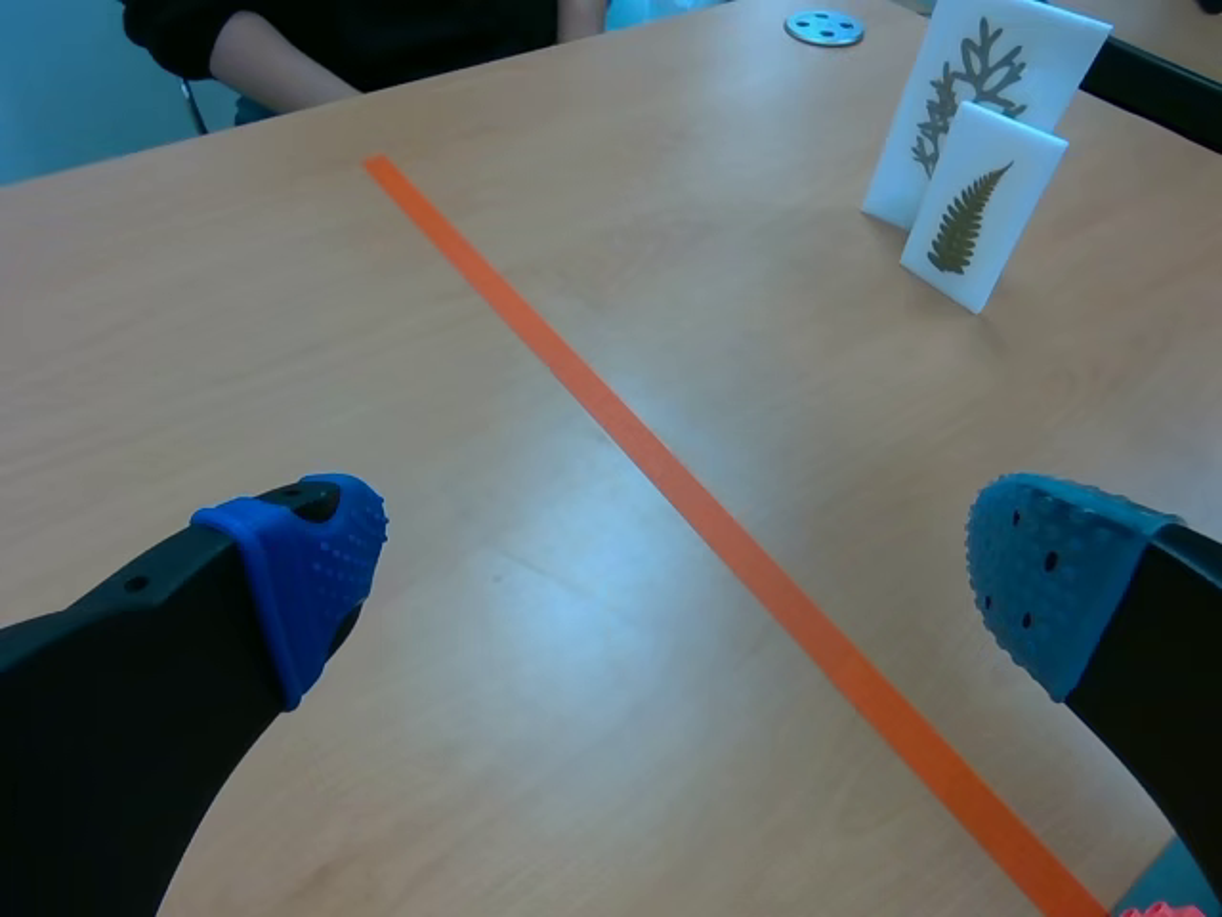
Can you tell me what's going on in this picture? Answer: A gripper with blue-covered fingertips is held open over a wooden table with a strip of tape and two white cards showing plant designs, while a person in dark clothing is partly visible at the far side.
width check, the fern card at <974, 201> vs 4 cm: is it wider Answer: Yes.
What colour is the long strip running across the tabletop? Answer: Orange
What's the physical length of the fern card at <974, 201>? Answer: ~10.2 cm.
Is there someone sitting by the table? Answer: Yes, partly in view.
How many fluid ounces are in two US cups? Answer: 16 fluid ounces
